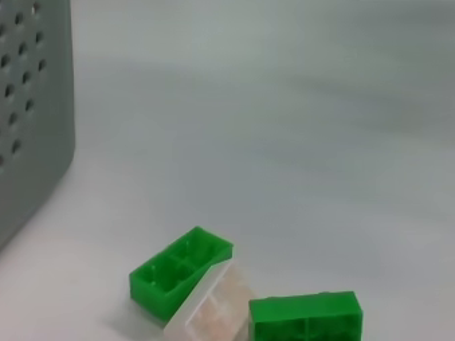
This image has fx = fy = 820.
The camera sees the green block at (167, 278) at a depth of 253 mm.
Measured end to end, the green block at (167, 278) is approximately 33 mm.
